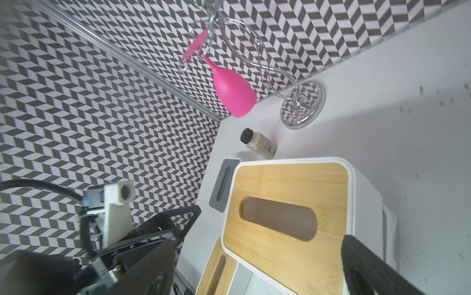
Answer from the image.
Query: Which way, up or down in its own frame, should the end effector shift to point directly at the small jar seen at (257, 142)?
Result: Down
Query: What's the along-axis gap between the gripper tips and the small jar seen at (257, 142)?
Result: About 37.6 centimetres
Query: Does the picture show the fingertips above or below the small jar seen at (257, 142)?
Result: Below
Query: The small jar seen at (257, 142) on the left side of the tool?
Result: No
